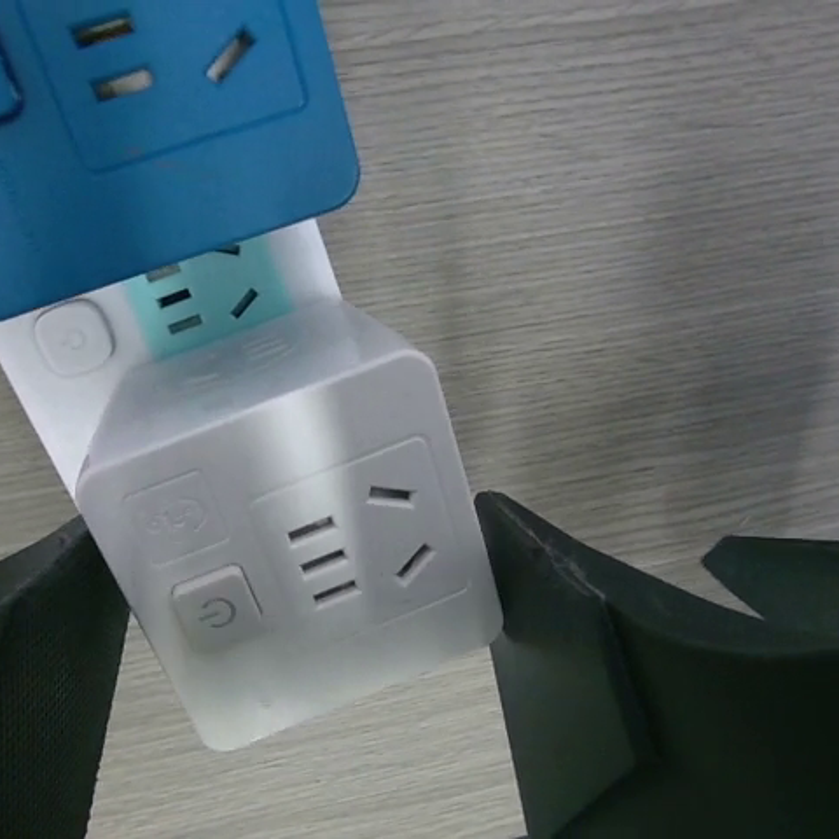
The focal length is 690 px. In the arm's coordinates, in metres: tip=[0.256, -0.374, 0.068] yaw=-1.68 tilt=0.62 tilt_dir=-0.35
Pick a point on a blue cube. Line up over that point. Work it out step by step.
Blue cube: at (100, 140)
Going straight down, the gripper lands at: (313, 507)
Offset right in the image: about -0.034 m
Offset up in the image: about 0.070 m
Image right, in the arm's axes = (cos(yaw), sin(yaw)) = (cos(-1.68), sin(-1.68)) = (-0.109, -0.994)
Image up, in the arm's axes = (-sin(yaw), cos(yaw)) = (0.994, -0.109)
Move = offset right * image right + offset up * image up = -0.034 * (-0.109, -0.994) + 0.070 * (0.994, -0.109) = (0.073, 0.026) m
New position = tip + move = (0.256, -0.374) + (0.073, 0.026) = (0.329, -0.348) m
Length of the move = sqrt(0.073^2 + 0.026^2) = 0.077 m
Lined up before moving (within 0.02 m)? 0.077 >= 0.02, so no
